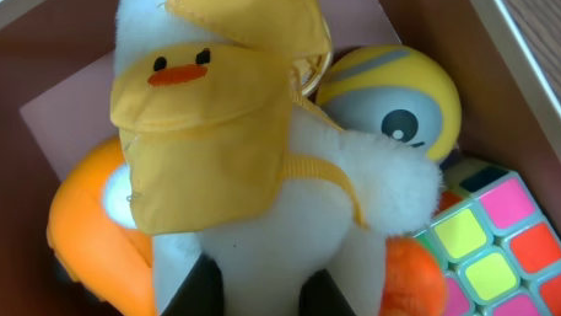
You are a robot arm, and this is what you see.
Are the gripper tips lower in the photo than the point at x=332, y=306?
no
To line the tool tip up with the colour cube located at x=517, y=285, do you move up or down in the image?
down
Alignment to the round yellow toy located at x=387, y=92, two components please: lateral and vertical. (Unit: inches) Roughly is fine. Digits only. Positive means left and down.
[-2, -1]
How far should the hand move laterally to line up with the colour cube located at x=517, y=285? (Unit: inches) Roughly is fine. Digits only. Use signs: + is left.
-4
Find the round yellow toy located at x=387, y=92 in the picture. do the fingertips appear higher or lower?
lower
